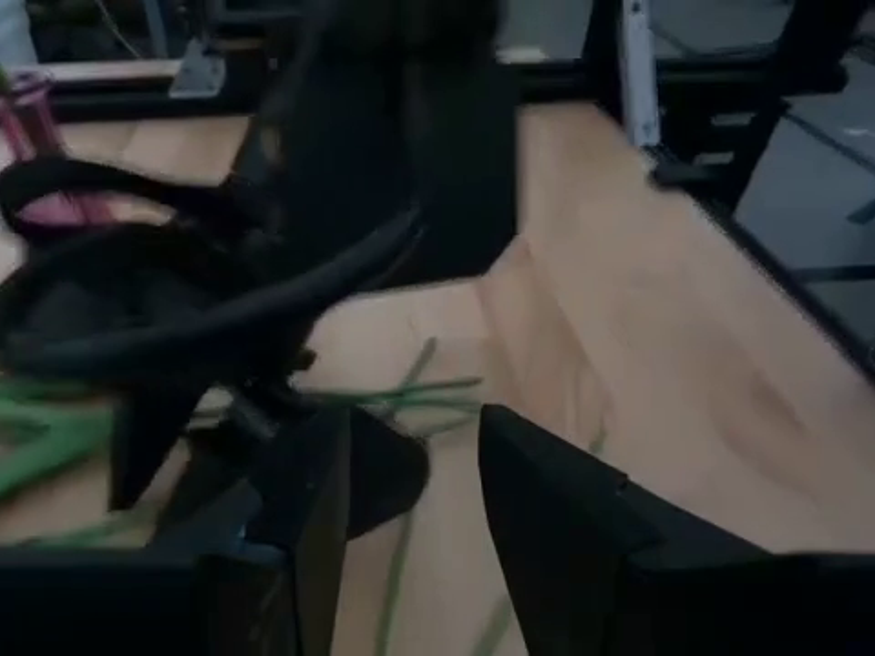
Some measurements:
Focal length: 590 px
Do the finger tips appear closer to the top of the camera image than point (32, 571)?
Yes.
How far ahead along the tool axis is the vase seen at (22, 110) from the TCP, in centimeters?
About 19.7 centimeters along the axis.
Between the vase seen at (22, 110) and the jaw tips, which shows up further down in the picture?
The jaw tips are further down in the picture.
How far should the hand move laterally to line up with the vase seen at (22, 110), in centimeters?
Best guess: 17.3 centimeters left.
